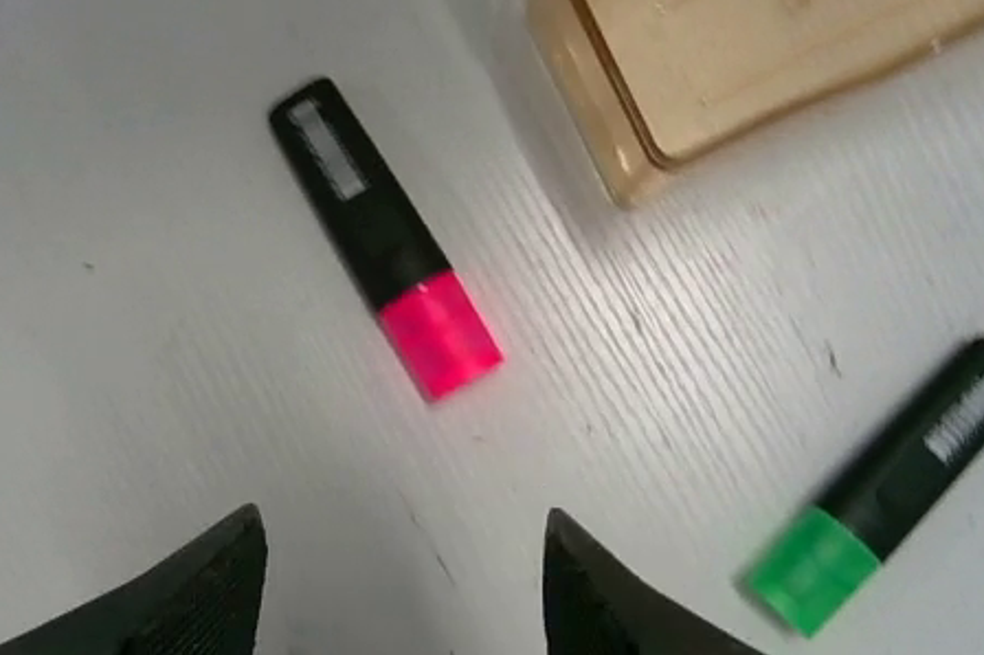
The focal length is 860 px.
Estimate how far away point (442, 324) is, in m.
0.259
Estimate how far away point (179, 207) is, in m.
0.276
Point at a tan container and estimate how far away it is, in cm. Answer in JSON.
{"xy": [692, 12], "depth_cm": 26.5}
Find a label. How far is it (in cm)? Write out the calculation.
Position in the image: (328, 152)
Opposite edges: (299, 103), (356, 197)
Size in the image = √((356 − 299)² + (197 − 103)²) = 110 px
Actual size ≈ 3.4 cm
Depth = focal length × actual size ÷ size in the image = 860 × 3.4 ÷ 110 = 26.6 cm
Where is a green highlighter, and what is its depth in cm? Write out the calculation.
Position in the image: (859, 522)
Opposite edges: (862, 456), (924, 515)
Size in the image = √((924 − 862)² + (515 − 456)²) = 86 px
Actual size ≈ 2.5 cm
Depth = focal length × actual size ÷ size in the image = 860 × 2.5 ÷ 86 = 25.0 cm
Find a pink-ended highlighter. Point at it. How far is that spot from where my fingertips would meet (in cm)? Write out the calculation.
Where the fingertips would meet: at (401, 526), depth ≈ 14.9 cm
Pink-ended highlighter: at (400, 269), depth ≈ 25.9 cm
Ahead = object depth − fingertip depth = 25.9 − 14.9 = 11.0 cm
Right of the fingertips ≈ -0.5 cm
Down from the fingertips ≈ -6.5 cm
Distance = √(ahead² + right² + down²) = √(11.0² + (-0.5)² + (-6.5)²) = 12.8 cm
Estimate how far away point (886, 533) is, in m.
0.254
